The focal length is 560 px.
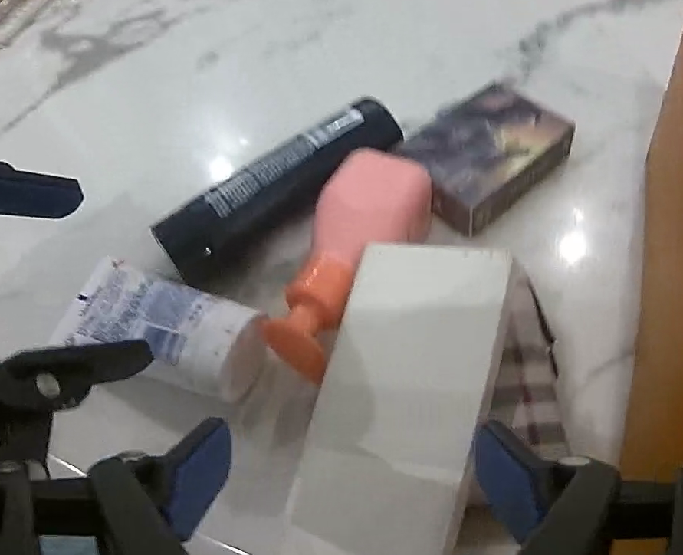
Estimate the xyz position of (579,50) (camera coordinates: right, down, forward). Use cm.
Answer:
(16.3, -15.8, 35.1)

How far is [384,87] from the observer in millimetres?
346

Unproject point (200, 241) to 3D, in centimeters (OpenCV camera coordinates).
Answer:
(-6.4, -1.7, 25.7)

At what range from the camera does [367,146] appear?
281 millimetres

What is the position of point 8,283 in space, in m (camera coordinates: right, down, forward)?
(-0.195, 0.002, 0.297)

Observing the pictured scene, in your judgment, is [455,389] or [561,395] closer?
[455,389]

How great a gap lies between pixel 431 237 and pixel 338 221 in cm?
5.9

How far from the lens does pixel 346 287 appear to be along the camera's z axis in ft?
0.731

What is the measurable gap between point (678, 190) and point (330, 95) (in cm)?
21.9

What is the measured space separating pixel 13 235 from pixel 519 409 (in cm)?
30.5

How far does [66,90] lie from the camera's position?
40.6 centimetres

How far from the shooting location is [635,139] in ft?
0.976

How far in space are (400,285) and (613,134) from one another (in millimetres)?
191

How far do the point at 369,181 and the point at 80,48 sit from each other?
1.157 ft

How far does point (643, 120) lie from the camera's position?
0.306 m

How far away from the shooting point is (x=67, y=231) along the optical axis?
0.312 m

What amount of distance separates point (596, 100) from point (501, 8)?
0.123 meters

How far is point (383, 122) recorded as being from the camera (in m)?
0.284

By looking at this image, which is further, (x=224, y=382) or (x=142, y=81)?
(x=142, y=81)

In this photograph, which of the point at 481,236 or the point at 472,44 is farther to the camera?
the point at 472,44

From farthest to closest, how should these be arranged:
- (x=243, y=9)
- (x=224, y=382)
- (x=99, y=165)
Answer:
1. (x=243, y=9)
2. (x=99, y=165)
3. (x=224, y=382)

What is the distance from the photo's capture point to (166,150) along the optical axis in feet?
1.113

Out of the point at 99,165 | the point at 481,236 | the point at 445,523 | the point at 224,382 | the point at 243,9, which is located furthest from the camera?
the point at 243,9
